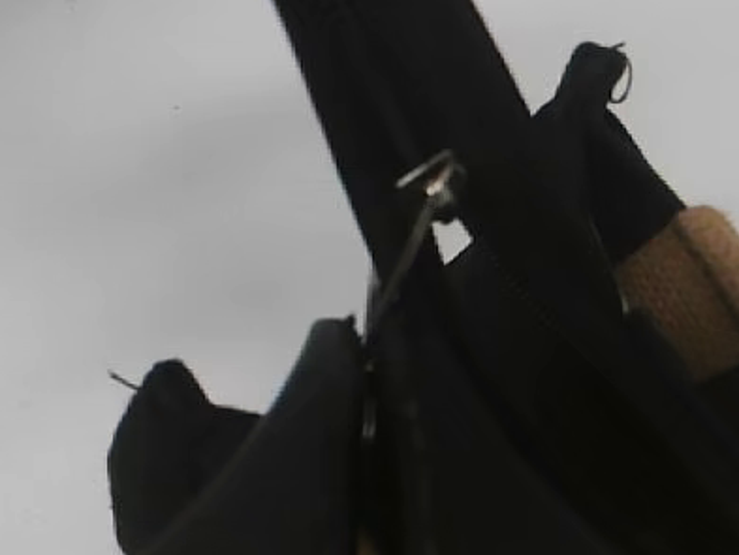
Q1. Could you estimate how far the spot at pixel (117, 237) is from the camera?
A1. about 354 mm

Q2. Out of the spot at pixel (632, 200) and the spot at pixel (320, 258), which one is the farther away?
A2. the spot at pixel (320, 258)

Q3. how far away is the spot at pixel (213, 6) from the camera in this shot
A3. about 394 mm

